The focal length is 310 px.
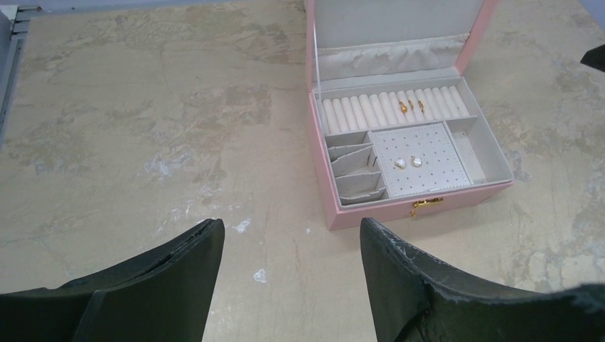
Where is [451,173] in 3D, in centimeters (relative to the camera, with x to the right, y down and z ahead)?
(17.9, -0.1, 37.9)

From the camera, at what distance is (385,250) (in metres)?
0.104

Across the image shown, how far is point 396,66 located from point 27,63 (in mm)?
591

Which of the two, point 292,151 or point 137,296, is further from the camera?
point 292,151

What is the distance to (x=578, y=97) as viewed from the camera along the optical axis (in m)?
0.548

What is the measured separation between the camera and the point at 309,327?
1.195ft

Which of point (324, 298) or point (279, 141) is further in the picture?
point (279, 141)

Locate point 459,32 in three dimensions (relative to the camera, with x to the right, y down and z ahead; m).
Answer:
(0.203, -0.188, 0.404)

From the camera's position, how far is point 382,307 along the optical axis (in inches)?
4.27

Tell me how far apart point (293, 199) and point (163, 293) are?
1.135ft

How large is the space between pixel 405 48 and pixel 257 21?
310 mm

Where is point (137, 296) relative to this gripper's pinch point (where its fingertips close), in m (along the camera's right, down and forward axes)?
(-0.033, 0.004, -0.076)

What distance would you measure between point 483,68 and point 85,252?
0.698 meters

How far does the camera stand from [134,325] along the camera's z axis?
7.1cm

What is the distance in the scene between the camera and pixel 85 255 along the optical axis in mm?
382

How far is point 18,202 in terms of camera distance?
404 millimetres

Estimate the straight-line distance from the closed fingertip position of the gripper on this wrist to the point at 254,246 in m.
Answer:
0.268

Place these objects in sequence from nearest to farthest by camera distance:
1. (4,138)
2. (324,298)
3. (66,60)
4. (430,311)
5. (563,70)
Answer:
1. (430,311)
2. (324,298)
3. (4,138)
4. (66,60)
5. (563,70)

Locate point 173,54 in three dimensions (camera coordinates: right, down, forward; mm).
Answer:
(-233, -207, 528)

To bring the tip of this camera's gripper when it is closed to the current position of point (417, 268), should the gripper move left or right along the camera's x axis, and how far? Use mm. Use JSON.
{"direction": "right", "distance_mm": 39}

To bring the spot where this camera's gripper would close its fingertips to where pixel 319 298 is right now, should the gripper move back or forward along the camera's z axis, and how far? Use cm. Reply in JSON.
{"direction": "forward", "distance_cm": 23.0}

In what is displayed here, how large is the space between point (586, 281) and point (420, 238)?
0.231 metres

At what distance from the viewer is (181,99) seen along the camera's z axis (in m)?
0.490

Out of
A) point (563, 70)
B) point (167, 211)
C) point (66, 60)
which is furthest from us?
point (563, 70)

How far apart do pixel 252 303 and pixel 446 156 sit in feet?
0.999

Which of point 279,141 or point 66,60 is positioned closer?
point 279,141

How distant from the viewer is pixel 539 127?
51.2 centimetres
